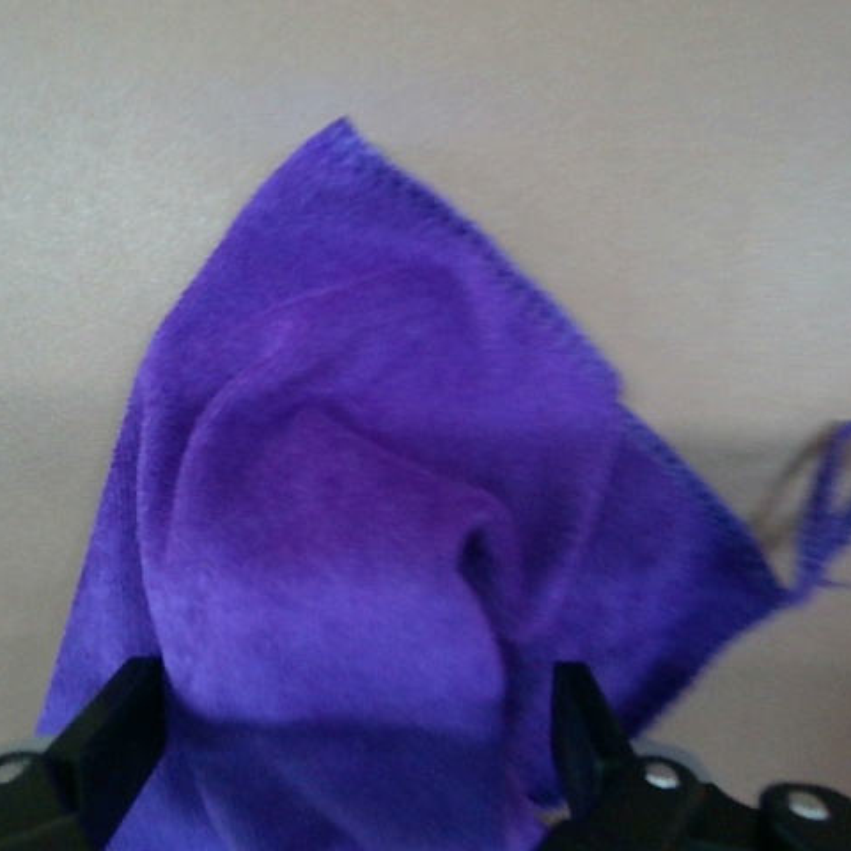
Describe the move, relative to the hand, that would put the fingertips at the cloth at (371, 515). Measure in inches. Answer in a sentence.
Reaching the cloth at (371, 515) means the fingers travel 0.1 inches to the right, 1.8 inches up and 1.0 inches back.
